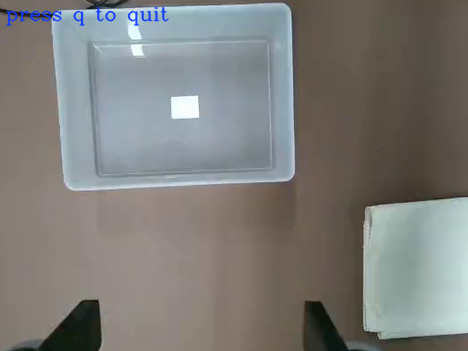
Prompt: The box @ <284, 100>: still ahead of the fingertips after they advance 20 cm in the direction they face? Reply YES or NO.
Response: YES

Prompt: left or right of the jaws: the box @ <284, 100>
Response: right

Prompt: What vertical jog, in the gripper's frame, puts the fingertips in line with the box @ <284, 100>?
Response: 14.0 cm up

